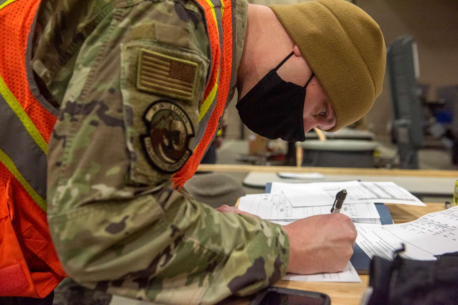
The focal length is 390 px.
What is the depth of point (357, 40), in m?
0.605
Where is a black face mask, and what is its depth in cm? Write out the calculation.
Position in the image: (274, 107)
Opposite edges: (266, 74), (285, 140)
Span in pixels = sqrt((285 - 266)^2 + (140 - 74)^2) = 69 px
Actual span ≈ 11.5 cm
Depth = focal length * actual span / span in pixels = 390 * 11.5 / 69 = 65.0 cm
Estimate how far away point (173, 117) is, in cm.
44.3
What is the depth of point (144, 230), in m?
0.432
